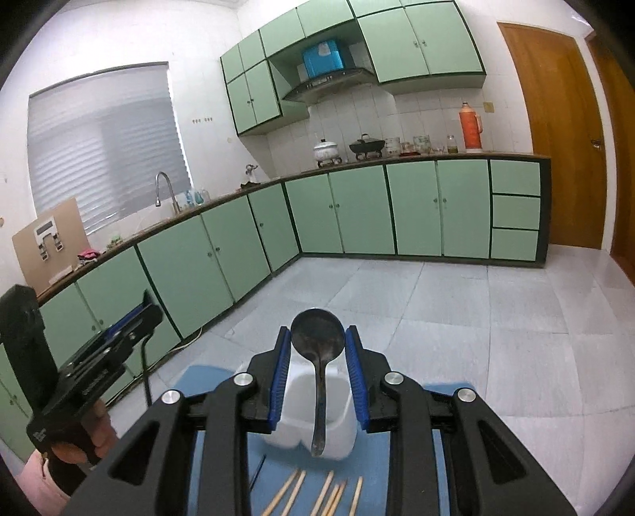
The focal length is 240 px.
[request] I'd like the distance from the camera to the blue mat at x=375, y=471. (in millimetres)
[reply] 228
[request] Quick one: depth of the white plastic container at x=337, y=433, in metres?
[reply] 0.21
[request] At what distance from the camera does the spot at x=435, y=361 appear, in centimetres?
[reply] 93
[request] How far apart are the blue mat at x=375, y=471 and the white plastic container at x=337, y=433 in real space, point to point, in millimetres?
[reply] 103
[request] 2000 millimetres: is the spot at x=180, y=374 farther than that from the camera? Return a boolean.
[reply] false
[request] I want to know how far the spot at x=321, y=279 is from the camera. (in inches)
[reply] 74
